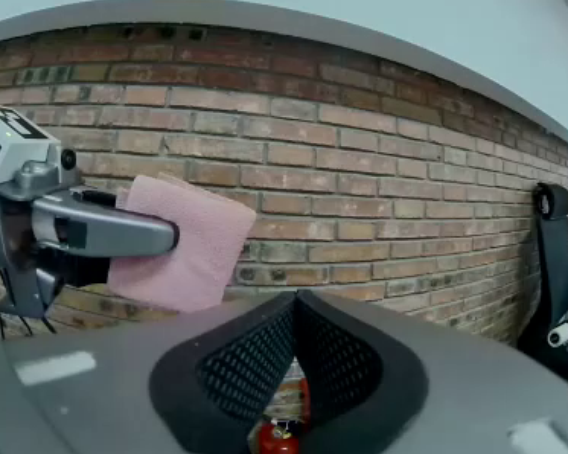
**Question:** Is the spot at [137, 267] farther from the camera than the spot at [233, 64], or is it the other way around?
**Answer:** spot at [233, 64]

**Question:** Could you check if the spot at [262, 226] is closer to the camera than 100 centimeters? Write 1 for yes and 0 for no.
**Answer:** 1

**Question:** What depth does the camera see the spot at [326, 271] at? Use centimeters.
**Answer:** 60.4

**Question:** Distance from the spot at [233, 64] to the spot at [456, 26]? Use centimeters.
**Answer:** 65.0

